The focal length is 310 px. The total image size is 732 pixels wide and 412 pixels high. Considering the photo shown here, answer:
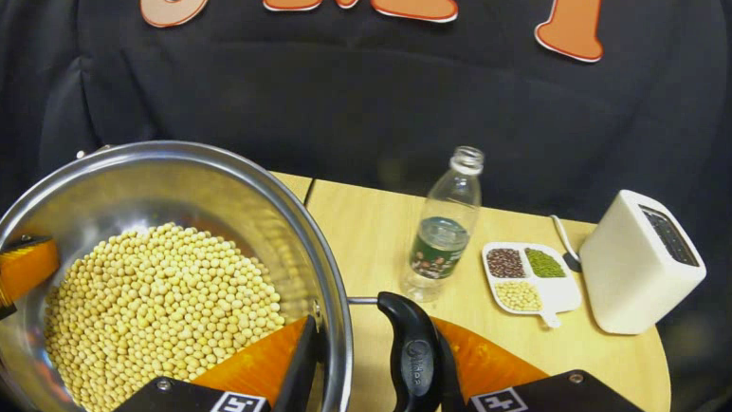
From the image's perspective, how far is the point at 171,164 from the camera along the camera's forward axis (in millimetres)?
176

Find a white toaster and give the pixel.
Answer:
[642,271]

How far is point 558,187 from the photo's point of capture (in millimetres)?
610

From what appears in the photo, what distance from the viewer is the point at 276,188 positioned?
0.160 meters

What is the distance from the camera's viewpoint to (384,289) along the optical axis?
1.213 ft

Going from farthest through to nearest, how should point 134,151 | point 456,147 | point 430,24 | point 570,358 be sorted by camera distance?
point 456,147
point 430,24
point 570,358
point 134,151

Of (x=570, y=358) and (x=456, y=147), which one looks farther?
(x=456, y=147)

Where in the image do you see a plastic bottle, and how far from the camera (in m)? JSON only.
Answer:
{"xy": [443, 234], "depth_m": 0.290}

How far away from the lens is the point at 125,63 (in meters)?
0.496

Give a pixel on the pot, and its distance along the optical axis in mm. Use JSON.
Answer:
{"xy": [173, 186], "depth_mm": 186}

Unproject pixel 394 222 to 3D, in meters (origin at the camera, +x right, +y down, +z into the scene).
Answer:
(0.048, 0.031, 0.496)

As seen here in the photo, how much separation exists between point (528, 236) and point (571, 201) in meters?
0.266

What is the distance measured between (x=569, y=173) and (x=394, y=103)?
437 millimetres

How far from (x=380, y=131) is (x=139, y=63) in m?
0.628

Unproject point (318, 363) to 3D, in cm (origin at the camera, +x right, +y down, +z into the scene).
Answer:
(-1.9, 7.4, 10.9)

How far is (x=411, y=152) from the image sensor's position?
62.0 centimetres

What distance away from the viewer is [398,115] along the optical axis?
57.3 cm

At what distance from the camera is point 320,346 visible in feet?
0.377

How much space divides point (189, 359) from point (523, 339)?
1.174 feet

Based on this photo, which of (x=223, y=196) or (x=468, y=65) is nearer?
(x=223, y=196)
